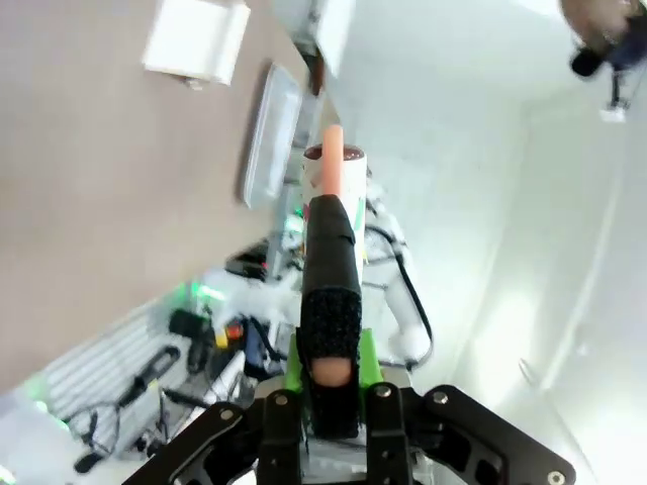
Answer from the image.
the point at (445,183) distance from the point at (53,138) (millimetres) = 4052
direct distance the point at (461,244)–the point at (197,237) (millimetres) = 3793
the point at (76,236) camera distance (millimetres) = 336
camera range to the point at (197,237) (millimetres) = 671
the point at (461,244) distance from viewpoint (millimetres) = 4024
